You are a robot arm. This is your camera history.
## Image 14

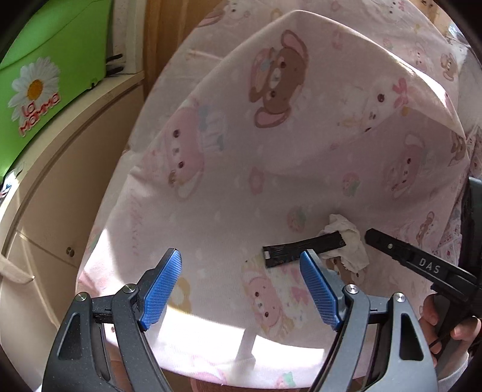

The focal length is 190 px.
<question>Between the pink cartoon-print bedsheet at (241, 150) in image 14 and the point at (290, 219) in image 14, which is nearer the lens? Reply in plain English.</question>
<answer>Of the point at (290, 219) in image 14 and the pink cartoon-print bedsheet at (241, 150) in image 14, the shallower in depth is the pink cartoon-print bedsheet at (241, 150) in image 14.</answer>
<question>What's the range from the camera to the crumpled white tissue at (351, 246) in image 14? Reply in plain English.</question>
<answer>The crumpled white tissue at (351, 246) in image 14 sits 18.8 cm from the camera.</answer>
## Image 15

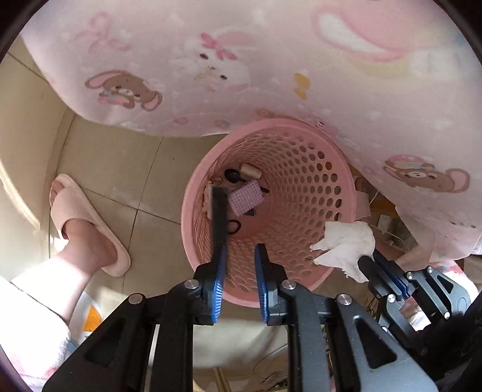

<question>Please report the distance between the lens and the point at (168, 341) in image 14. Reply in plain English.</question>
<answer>The distance between the lens and the point at (168, 341) in image 14 is 11.2 cm.</answer>
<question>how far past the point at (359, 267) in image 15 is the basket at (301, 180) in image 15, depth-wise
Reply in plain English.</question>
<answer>Taking the point at (359, 267) in image 15 as the reference, the basket at (301, 180) in image 15 is farther away by 20.5 cm.</answer>
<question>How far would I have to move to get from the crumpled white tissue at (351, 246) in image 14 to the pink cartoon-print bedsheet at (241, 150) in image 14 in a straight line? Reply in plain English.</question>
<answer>distance from the crumpled white tissue at (351, 246) in image 14 to the pink cartoon-print bedsheet at (241, 150) in image 14 is roughly 16.7 cm</answer>
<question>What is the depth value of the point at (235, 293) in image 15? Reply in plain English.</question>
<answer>The distance from the camera to the point at (235, 293) in image 15 comes out to 21.1 cm.</answer>
